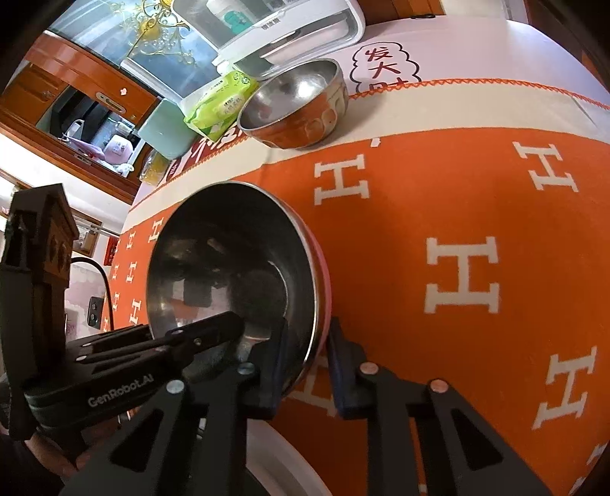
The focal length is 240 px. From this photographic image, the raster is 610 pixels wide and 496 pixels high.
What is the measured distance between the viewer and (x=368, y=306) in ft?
0.443

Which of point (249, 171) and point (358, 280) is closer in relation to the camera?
point (358, 280)

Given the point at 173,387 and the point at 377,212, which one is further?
the point at 377,212

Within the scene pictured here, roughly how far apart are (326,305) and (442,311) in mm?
68

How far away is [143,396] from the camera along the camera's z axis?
0.206 ft

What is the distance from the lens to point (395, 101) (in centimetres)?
17.2

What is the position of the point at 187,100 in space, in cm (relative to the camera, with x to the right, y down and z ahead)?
(-20.3, -28.0, 29.1)

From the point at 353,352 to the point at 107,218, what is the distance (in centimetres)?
190.4

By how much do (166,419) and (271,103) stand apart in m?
0.258

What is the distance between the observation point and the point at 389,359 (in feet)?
0.389

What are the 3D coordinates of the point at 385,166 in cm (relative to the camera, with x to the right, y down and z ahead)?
(6.0, -7.3, 15.8)

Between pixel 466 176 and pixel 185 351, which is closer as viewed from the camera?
pixel 185 351

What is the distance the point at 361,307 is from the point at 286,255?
2.28 inches

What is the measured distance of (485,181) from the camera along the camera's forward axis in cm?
11.4

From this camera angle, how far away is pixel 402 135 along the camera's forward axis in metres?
0.157

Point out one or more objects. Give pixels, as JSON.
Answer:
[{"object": "white tray", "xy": [311, 46]}]

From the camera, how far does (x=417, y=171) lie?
0.143 meters

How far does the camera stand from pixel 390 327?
12.5 centimetres
